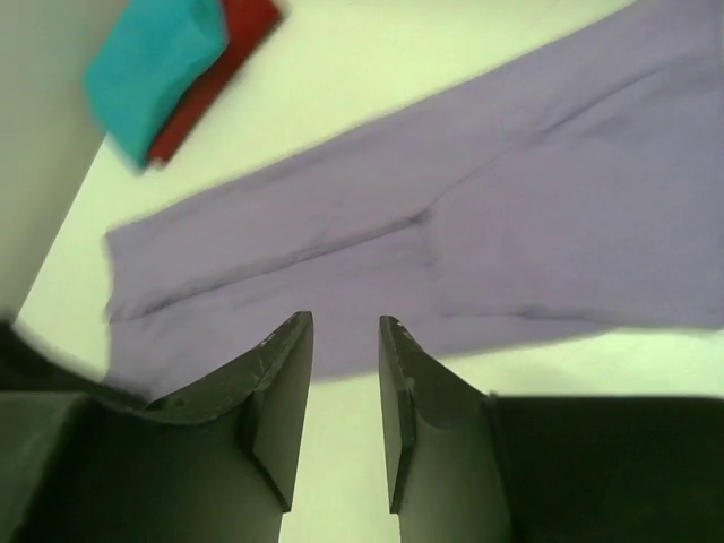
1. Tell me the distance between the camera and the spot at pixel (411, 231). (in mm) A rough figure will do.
Approx. 383 millimetres.
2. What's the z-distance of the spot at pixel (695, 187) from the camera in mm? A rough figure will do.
Approx. 297 millimetres.
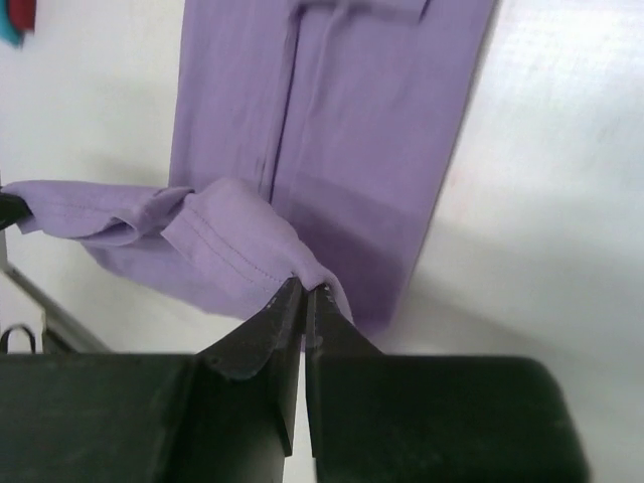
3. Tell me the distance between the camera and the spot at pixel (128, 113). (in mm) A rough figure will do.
Approx. 387 millimetres.
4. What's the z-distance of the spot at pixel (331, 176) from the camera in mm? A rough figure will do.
Approx. 257 millimetres.
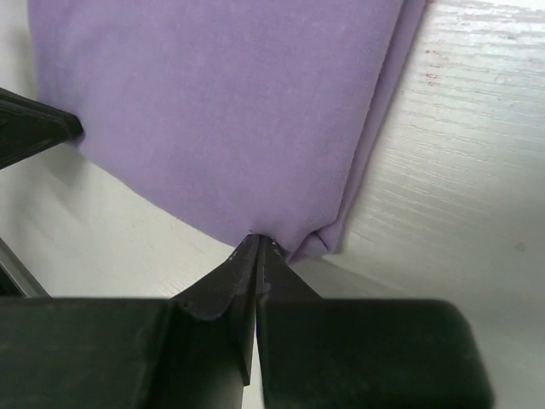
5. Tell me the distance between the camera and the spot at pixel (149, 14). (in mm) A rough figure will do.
Approx. 164 millimetres.
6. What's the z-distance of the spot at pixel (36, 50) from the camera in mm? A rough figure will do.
Approx. 247 millimetres.
